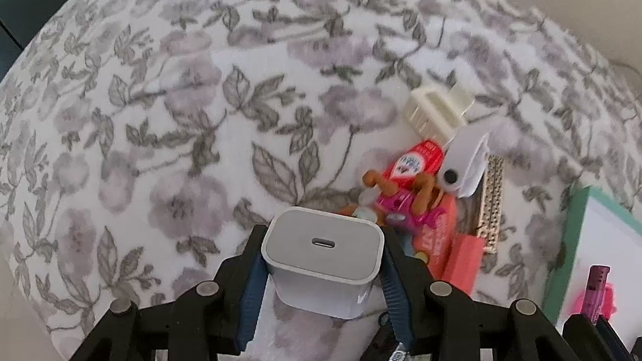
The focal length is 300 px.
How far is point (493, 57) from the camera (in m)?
0.275
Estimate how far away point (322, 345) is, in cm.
18.0
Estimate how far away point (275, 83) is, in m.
0.267
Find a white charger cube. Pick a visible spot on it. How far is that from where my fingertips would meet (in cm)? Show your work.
Where the fingertips would meet: pixel (320, 234), depth: about 13.1 cm
White charger cube: pixel (322, 260), depth: about 9.5 cm
Ahead = object depth - fingertip depth = 9.5 - 13.1 = -3.6 cm
Right of the fingertips: about 0.1 cm
Down from the fingertips: about 0.0 cm
Distance = sqrt(ahead^2 + right^2 + down^2) = sqrt((-3.6)^2 + 0.1^2 + 0.0^2) = 3.6 cm
